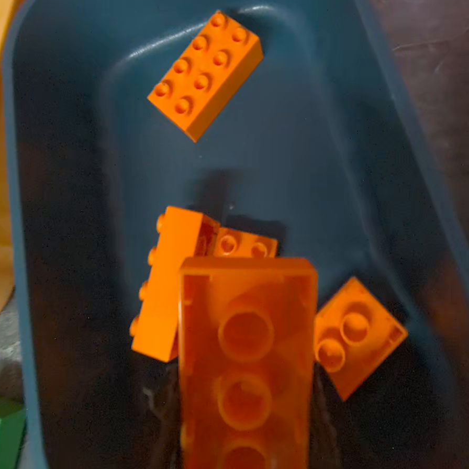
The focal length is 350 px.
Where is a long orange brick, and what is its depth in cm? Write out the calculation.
Position in the image: (246, 371)
Opposite edges: (179, 376), (313, 378)
Apparent size = sqrt((313 - 179)**2 + (378 - 376)**2) = 134 px
Real size ~ 2.9 cm
Distance = focal length * real size / apparent size = 350 * 2.9 / 134 = 7.6 cm
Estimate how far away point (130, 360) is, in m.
0.18
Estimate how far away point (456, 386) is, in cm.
12.2
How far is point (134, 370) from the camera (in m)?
0.18
